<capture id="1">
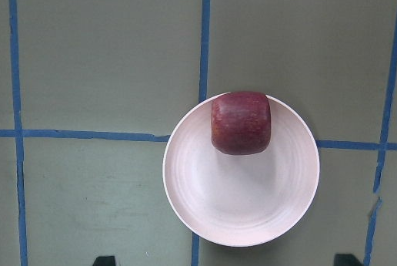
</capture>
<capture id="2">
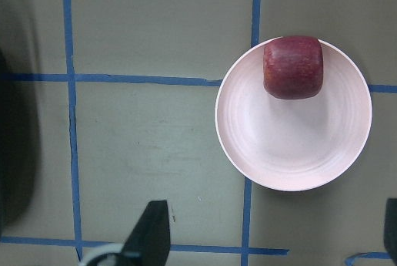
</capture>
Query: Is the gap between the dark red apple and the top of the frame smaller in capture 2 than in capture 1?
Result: yes
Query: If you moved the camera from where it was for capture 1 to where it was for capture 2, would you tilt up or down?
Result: down
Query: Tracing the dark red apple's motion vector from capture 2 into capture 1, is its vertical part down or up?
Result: down
